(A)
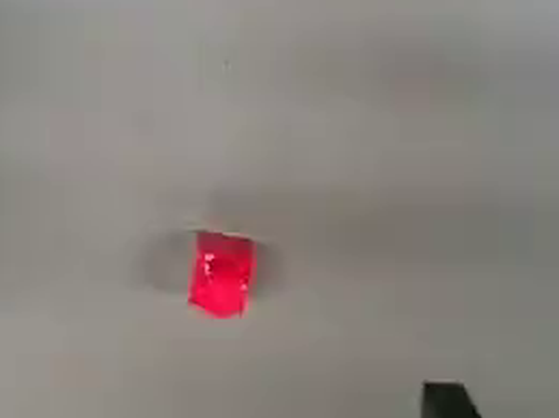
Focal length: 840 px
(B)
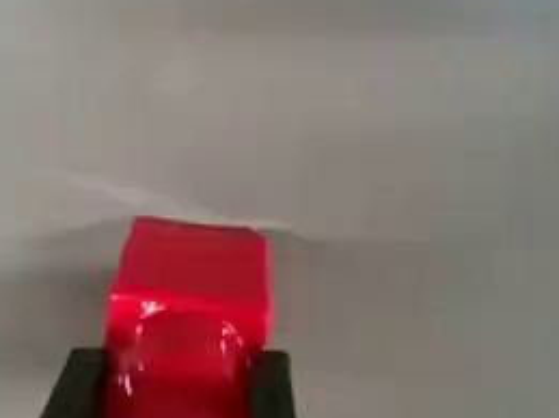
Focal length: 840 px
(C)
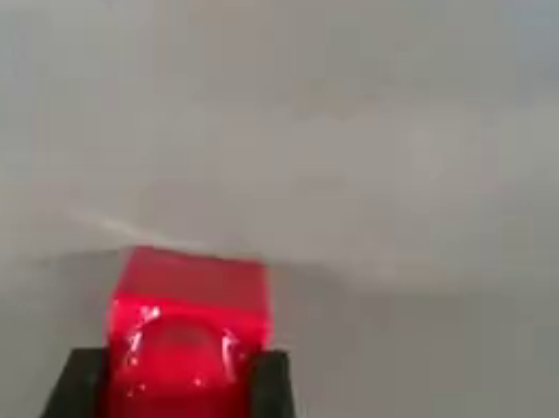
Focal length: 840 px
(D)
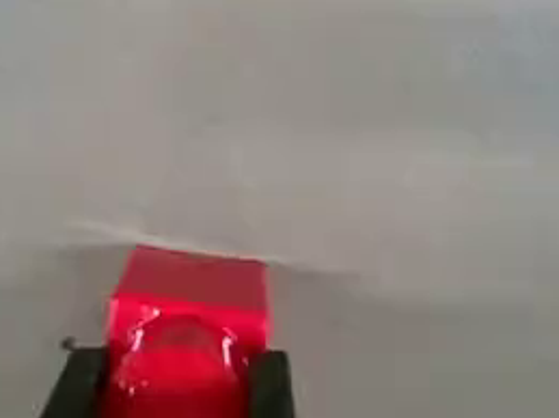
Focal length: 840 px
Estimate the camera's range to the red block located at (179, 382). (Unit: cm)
14.7 cm.

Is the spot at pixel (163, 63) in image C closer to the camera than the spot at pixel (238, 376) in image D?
No.

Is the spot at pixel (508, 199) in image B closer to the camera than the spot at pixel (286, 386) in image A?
Yes.

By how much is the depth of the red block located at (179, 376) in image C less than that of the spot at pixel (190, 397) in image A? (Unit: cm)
34.9 cm.

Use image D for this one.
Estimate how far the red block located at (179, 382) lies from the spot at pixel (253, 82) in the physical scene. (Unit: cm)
7.1 cm.

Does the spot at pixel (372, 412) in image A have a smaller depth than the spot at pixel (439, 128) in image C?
No.

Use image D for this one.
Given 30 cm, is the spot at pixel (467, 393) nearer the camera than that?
Yes.

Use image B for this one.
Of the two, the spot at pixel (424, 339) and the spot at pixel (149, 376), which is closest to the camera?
The spot at pixel (149, 376).

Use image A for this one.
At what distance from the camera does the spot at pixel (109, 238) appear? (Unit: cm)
46.3 cm.

